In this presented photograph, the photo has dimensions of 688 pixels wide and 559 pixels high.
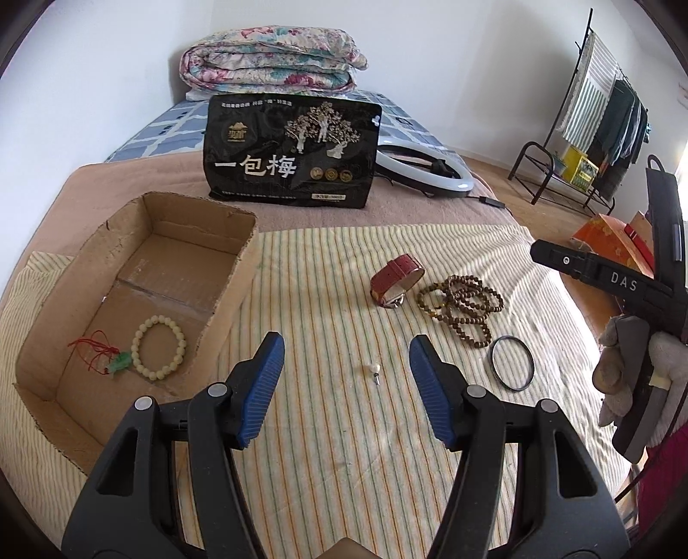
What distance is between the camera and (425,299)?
0.928ft

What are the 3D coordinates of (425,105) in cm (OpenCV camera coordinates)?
(51.6, -106.2, 140.9)

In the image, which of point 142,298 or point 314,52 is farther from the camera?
point 314,52

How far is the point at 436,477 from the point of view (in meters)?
0.159

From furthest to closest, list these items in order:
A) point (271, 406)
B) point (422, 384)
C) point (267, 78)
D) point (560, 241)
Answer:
1. point (560, 241)
2. point (267, 78)
3. point (271, 406)
4. point (422, 384)

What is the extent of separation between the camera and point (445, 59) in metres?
1.154

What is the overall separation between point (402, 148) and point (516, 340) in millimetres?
499

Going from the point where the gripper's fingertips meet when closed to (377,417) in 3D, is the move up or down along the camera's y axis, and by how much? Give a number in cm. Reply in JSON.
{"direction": "down", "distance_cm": 8.4}

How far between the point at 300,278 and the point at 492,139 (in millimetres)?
2030

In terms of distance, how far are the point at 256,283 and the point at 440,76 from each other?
1.722 m

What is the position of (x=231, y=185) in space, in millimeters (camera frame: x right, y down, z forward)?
(-157, -119, 330)

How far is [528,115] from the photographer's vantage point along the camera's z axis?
1.412 meters

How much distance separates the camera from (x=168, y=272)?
9.28 inches

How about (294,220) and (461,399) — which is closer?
(461,399)

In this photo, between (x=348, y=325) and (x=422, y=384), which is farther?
(x=348, y=325)

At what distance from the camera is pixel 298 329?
0.233m

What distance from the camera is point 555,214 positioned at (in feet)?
4.797

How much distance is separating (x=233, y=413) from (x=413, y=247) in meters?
0.308

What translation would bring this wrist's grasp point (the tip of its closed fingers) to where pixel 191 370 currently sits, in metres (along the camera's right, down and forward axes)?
(-0.092, 0.024, 0.001)

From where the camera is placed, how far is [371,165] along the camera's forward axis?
0.336 metres

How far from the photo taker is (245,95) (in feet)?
0.889

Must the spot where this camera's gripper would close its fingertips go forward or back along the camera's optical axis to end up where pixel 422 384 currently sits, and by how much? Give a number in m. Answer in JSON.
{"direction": "back", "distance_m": 0.039}

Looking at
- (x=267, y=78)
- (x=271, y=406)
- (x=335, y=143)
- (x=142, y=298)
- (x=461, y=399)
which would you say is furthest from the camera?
(x=267, y=78)

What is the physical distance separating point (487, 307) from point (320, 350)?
0.639 ft

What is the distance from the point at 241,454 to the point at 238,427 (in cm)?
13.7

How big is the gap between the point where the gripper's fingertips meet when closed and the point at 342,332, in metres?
0.110

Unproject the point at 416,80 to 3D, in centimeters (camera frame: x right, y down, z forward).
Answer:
(44.1, -116.7, 127.2)
